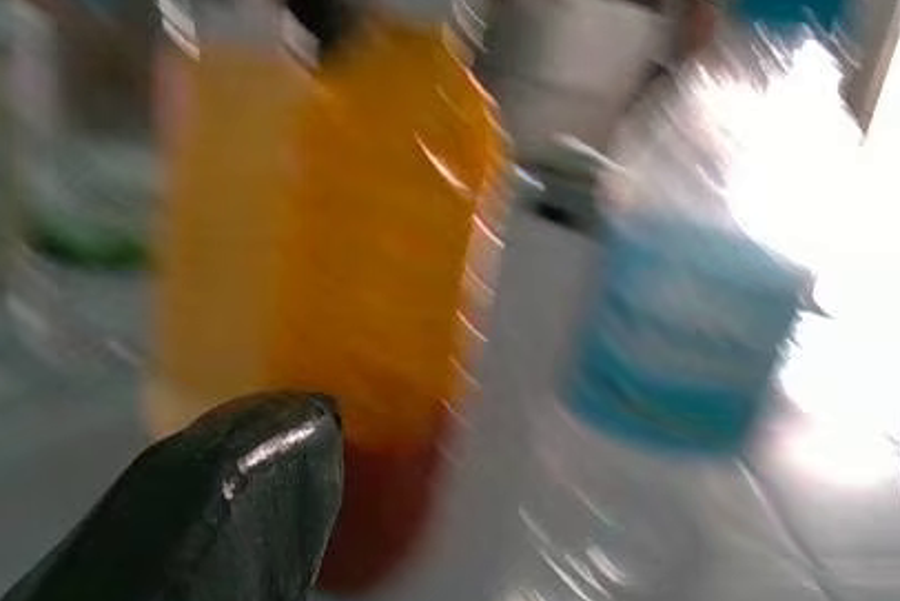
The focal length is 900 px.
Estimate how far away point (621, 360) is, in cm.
22.1
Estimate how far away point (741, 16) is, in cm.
21.3
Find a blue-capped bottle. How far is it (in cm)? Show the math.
Pixel: (728, 160)
Edges: (585, 313), (774, 369)
Apparent size = sqrt((774 - 585)^2 + (369 - 313)^2) = 197 px
Physical size ≈ 4.9 cm
Depth = focal length * physical size / apparent size = 900 * 4.9 / 197 = 22.4 cm
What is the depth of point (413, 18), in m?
0.242
